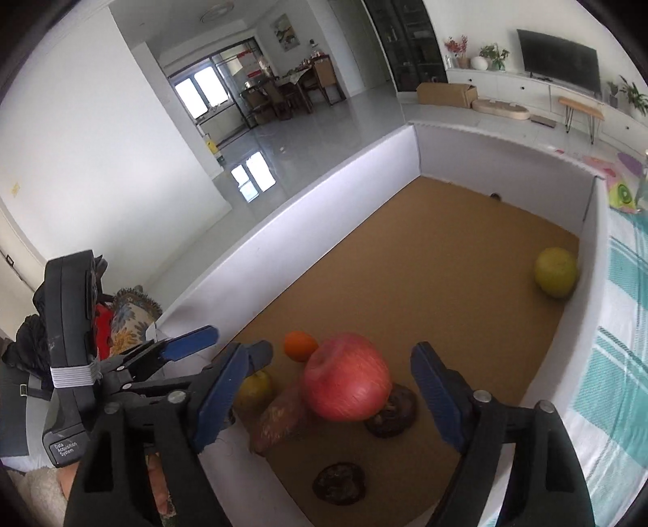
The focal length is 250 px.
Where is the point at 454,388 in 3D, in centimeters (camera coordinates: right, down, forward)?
(5.0, 4.3, 8.2)

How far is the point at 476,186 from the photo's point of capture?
31.2cm

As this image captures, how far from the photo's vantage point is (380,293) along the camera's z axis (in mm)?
257

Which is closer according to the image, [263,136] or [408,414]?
[408,414]

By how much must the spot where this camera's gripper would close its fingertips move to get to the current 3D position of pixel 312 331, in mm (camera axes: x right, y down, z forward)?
(-18, 18, 128)

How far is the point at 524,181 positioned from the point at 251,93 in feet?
16.965

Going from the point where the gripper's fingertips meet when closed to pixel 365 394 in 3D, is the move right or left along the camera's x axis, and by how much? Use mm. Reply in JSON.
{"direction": "right", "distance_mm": 21}

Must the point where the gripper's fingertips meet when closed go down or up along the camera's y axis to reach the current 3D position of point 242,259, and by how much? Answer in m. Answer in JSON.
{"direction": "up", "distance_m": 0.057}

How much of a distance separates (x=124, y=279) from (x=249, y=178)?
4.890 ft

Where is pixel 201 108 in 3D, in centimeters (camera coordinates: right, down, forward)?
(-248.8, -334.5, 358.5)

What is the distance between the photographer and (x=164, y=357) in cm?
14.4

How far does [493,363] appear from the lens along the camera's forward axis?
0.171m

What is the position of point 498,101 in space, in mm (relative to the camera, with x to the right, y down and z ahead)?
(1727, -1794, 1587)

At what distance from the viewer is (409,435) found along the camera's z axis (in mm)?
162

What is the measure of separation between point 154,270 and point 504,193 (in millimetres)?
2201

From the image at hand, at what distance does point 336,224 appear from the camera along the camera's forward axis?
0.307 m

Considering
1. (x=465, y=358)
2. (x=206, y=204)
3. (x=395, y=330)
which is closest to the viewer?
(x=465, y=358)

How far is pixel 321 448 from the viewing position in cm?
17.8

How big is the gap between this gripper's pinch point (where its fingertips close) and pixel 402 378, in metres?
0.104

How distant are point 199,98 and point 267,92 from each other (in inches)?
60.29

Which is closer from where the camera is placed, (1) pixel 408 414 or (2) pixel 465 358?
(1) pixel 408 414

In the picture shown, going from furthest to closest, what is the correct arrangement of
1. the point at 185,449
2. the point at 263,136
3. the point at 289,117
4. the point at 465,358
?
the point at 289,117, the point at 263,136, the point at 465,358, the point at 185,449

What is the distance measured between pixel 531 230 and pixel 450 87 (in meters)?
2.536

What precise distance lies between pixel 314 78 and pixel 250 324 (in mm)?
4162

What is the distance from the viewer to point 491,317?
19.5 centimetres

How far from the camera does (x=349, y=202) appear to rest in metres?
0.303

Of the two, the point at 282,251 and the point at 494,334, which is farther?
the point at 282,251
